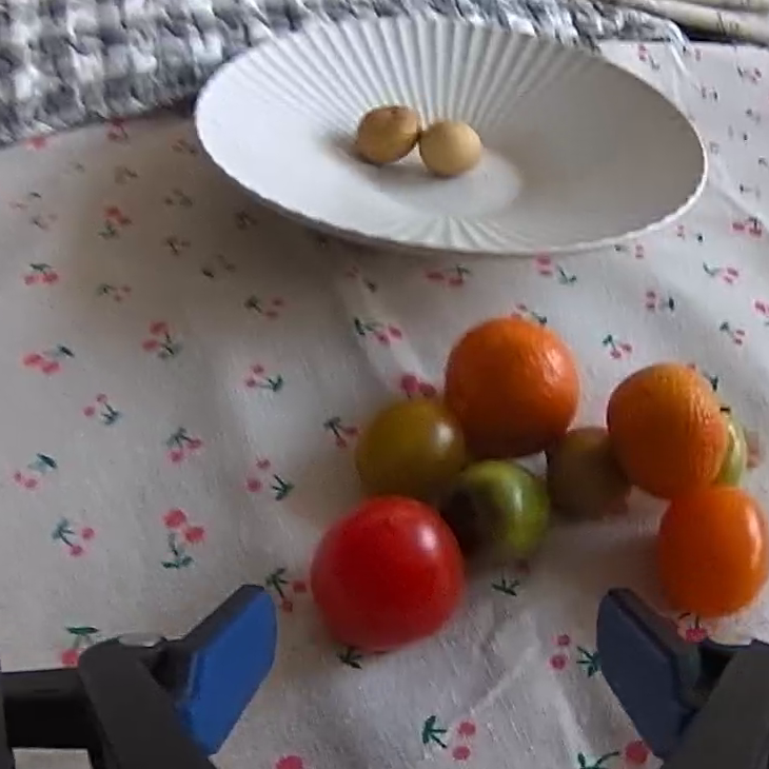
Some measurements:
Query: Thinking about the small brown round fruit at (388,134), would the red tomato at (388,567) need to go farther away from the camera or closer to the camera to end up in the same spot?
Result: farther
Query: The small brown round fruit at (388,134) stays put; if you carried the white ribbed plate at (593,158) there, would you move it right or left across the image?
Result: left
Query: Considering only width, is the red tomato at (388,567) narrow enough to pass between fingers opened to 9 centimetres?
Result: Yes.
